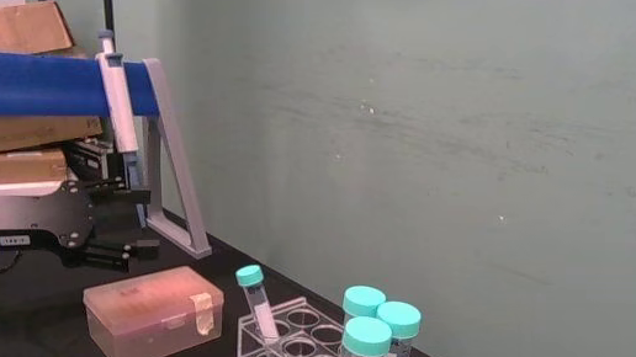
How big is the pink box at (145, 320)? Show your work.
Actual size ≈ 13.3 cm
Opposite edges: (90, 333), (222, 302)
Apparent size = √((222 − 90)² + (333 − 302)²) = 136 px
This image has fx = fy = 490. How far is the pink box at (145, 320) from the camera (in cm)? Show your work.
Distance = focal length × actual size ÷ apparent size = 490 × 13.3 ÷ 136 = 47.9 cm
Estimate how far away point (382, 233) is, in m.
1.033
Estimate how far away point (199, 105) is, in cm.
142.1
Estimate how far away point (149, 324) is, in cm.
46.2
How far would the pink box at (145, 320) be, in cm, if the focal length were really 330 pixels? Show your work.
Distance = focal length × actual size ÷ apparent size = 330 × 13.3 ÷ 136 = 32.3 cm
